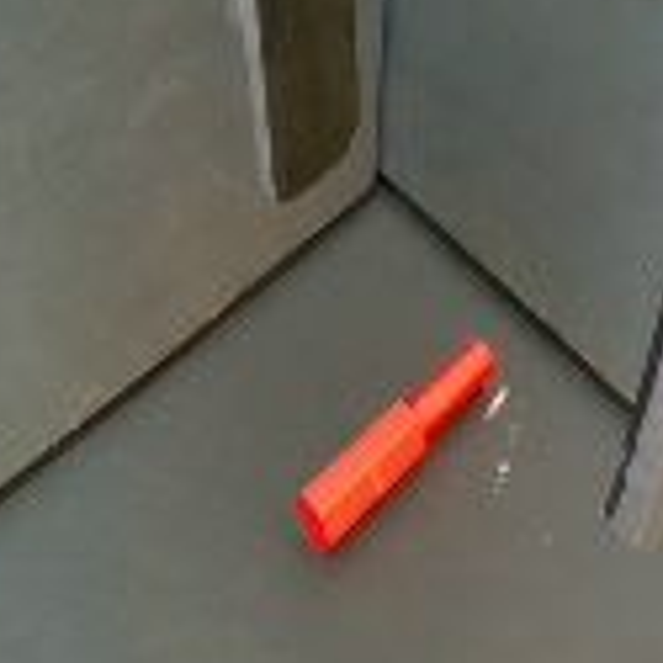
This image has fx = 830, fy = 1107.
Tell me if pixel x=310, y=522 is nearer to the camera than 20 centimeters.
no
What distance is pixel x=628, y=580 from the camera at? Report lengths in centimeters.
roughly 31.9 centimeters
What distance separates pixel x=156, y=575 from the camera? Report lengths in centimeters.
roughly 33.7 centimeters
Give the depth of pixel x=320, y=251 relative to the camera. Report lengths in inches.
roughly 17.1 inches
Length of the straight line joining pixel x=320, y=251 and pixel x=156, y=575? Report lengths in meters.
roughly 0.156 meters
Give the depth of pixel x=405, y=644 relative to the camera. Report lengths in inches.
roughly 12.3 inches
